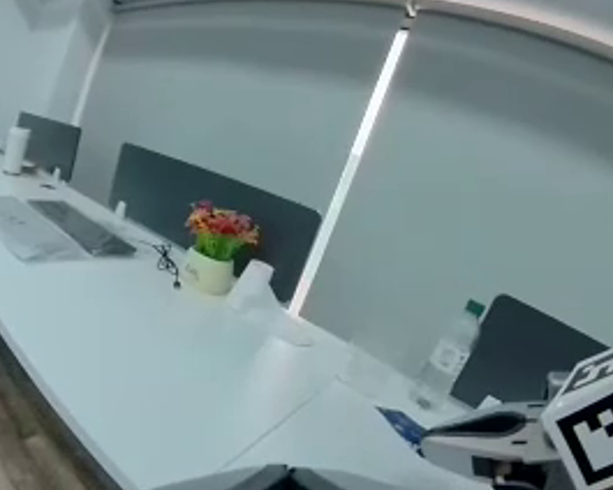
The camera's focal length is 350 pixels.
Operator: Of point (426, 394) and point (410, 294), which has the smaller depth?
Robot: point (426, 394)
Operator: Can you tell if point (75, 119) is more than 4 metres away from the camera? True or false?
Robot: false
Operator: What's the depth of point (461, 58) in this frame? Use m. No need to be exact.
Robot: 0.97 metres
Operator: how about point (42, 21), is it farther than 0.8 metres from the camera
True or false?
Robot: true
